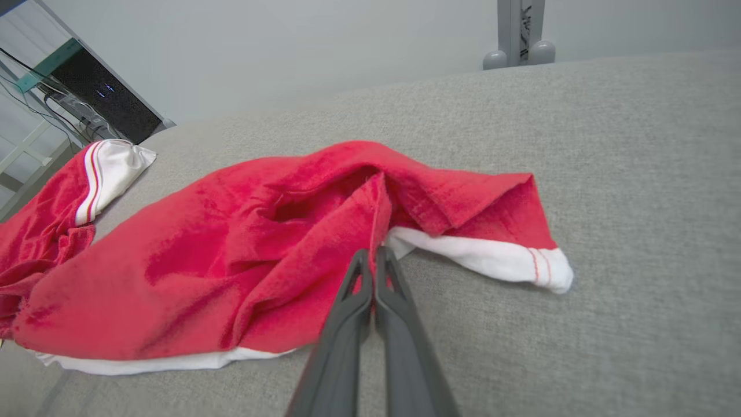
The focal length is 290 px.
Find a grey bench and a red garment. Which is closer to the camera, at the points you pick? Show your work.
Grey bench: pixel (625, 145), depth ≈ 16.3 cm
Red garment: pixel (231, 260), depth ≈ 14.3 cm
Comparison: 14.3 < 16.3
Closer to the camera: red garment
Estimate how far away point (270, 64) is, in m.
0.616
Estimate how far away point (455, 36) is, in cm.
47.2
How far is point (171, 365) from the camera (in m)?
0.169
